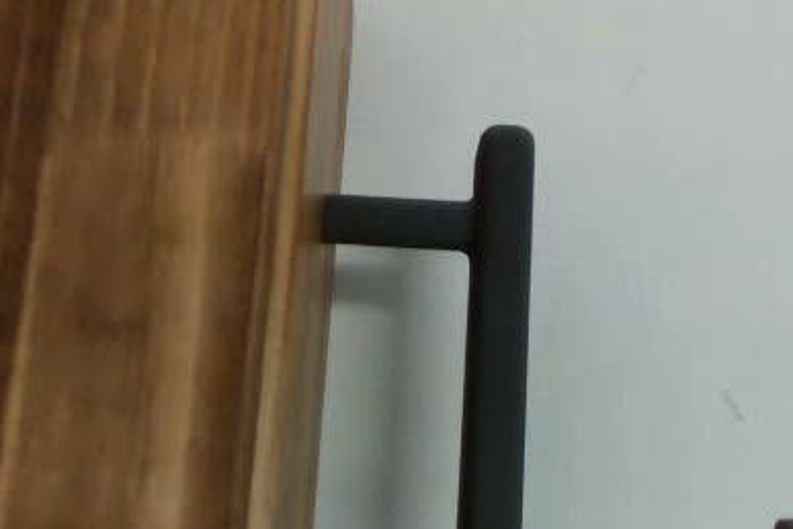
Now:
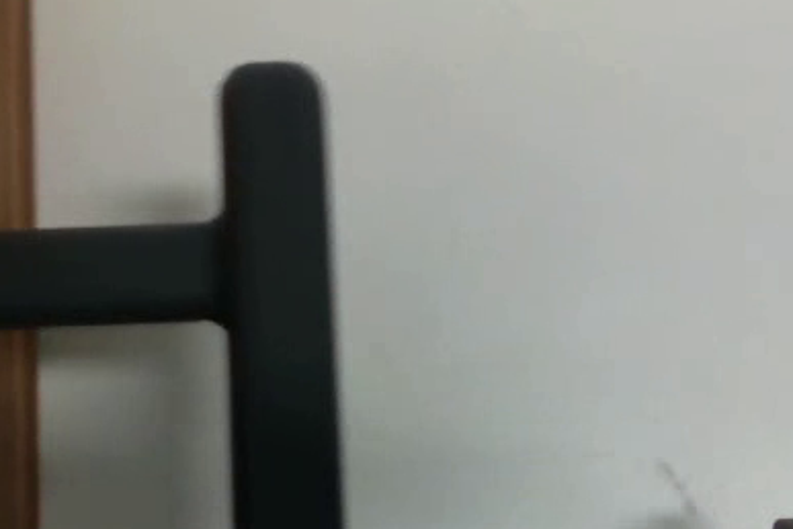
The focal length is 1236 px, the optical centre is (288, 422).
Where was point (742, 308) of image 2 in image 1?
[777, 311]
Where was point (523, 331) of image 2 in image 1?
[648, 312]
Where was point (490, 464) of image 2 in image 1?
[624, 384]
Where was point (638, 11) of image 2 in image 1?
[727, 143]
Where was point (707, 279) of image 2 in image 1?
[758, 293]
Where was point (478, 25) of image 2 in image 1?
[634, 142]
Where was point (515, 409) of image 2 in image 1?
[641, 355]
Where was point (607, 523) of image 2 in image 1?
[690, 423]
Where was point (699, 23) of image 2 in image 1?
[762, 153]
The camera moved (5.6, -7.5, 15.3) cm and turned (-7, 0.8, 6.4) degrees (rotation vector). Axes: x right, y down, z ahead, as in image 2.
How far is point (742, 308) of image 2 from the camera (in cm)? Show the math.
In image 1: (777, 311)
Lens distortion: small
Without the rotation = (777, 311) rotated by (7, -0.8, -6.4) degrees = (743, 103)
Disparity in y = 103 − 308 = -205 px
Pixels from centre = 103 − 422 = -319 px
Depth = (focal length × move down − pixels from centre × move ahead) / disparity = (1236 × (-7.5) − (-319) × 15.3) / (-205) = (-9270 − (-4880.7)) / (-205) = -4389.3 / (-205) = 21.4 cm
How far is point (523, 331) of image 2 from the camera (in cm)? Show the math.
In image 1: (648, 312)
Lens distortion: small
Without the rotation = (648, 312) rotated by (7, -0.8, -6.4) degrees = (613, 119)
Disparity in y = 119 − 331 = -212 px
Pixels from centre = 119 − 422 = -303 px
Depth = (focal length × move down − pixels from centre × move ahead) / disparity = (1236 × (-7.5) − (-303) × 15.3) / (-212) = (-9270 − (-4635.9)) / (-212) = -4634.1 / (-212) = 21.9 cm
